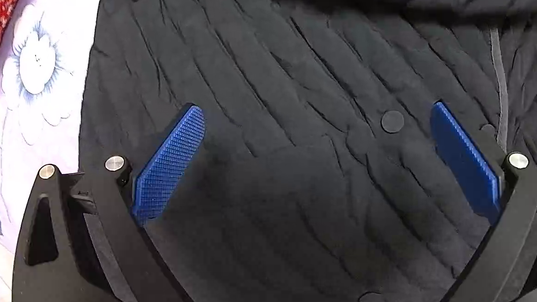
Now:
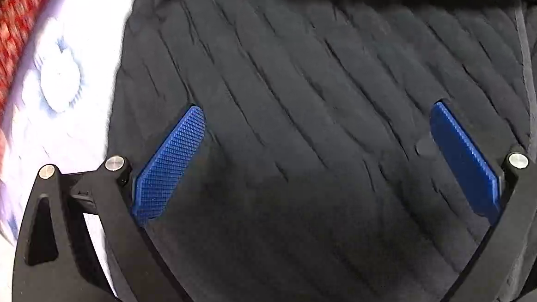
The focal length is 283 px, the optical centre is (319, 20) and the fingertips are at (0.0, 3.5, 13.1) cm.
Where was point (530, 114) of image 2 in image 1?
[500, 93]
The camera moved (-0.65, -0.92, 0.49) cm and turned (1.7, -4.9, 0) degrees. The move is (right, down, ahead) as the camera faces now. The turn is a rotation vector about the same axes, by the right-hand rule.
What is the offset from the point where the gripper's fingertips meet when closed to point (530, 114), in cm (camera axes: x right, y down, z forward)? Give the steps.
In image 1: (500, 93)
Lens distortion: too large to triangulate
Estimated depth ≈ 16.3 cm
Right of the camera ≈ 16.3 cm
Down from the camera ≈ 7.2 cm
From the fingertips = (right, down, depth) − fingertips = (16.3, 7.2, 16.3) − (0.0, 3.5, 13.1) = (16.3, 3.7, 3.2) cm
If I closed now, would that point be between the fingertips? no
